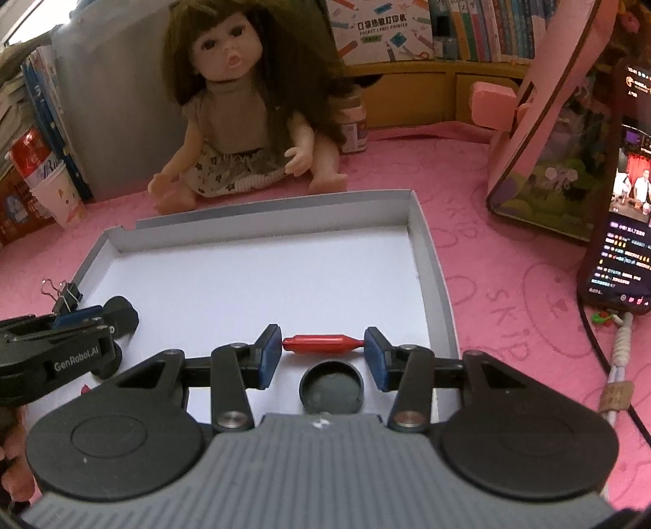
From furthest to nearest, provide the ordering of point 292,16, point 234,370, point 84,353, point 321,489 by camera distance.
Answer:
point 292,16, point 84,353, point 234,370, point 321,489

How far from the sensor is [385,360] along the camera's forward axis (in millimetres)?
100

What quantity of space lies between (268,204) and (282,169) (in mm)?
76

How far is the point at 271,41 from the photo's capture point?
0.225 meters

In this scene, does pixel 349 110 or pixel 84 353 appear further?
pixel 349 110

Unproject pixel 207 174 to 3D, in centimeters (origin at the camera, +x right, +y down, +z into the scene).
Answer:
(-12.9, -9.6, 31.4)

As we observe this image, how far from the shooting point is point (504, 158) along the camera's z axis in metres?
0.199

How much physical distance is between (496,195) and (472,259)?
0.191 ft

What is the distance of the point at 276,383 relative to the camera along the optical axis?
165 mm

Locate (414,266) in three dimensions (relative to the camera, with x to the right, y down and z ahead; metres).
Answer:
(0.064, 0.004, 0.204)

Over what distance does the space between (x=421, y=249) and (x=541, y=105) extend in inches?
5.41

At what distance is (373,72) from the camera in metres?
0.300

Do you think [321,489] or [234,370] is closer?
[321,489]

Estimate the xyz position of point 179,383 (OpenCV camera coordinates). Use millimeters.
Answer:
(-40, 35, 73)

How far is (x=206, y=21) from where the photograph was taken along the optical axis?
0.601ft

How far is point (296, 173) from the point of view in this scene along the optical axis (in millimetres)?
256

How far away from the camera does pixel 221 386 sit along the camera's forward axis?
0.070 metres

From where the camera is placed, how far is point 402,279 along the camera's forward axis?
0.653 ft

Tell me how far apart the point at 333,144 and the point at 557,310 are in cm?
25.0

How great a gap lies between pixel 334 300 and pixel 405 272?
0.053 meters

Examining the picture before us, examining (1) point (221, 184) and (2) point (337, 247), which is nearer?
(2) point (337, 247)

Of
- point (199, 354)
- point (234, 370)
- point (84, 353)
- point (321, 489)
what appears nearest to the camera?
point (321, 489)

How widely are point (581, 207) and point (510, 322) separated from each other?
0.119 meters
